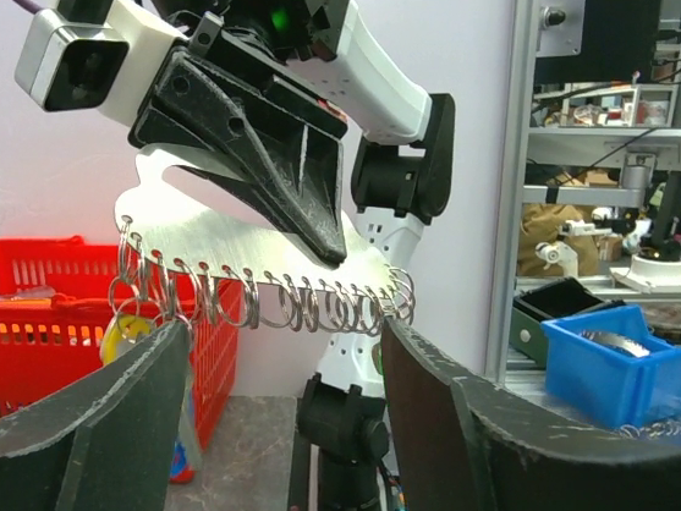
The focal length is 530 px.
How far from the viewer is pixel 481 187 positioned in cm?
83.1

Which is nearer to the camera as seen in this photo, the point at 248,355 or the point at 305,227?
the point at 305,227

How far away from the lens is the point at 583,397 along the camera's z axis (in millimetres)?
799

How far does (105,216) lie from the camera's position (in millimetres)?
824

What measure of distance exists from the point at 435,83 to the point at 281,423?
1.788 ft

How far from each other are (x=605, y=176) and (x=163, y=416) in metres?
0.972

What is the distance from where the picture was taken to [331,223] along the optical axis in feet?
0.858

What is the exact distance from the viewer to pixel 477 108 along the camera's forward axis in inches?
31.67

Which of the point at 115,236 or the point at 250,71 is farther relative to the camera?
the point at 115,236

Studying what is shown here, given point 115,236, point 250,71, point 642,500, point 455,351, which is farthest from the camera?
point 455,351

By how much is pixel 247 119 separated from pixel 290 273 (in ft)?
0.320

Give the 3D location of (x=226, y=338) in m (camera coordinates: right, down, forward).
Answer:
(-0.162, 0.117, 0.735)

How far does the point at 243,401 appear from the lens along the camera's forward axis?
81.1 cm

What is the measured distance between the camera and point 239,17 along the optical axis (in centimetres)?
33.8

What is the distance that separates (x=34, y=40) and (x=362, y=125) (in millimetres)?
336

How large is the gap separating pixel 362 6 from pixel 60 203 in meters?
0.556

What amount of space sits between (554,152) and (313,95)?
751 mm

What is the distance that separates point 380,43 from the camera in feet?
2.543

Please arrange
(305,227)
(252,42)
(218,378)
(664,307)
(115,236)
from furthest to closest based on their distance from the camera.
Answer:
(664,307) → (115,236) → (218,378) → (252,42) → (305,227)

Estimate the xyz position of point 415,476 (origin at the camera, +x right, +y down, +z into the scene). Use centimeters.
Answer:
(1.5, 4.5, 10.9)

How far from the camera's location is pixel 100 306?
1.713ft

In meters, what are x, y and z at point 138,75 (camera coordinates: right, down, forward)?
(-0.104, -0.093, 0.264)

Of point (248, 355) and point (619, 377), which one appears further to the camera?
point (248, 355)
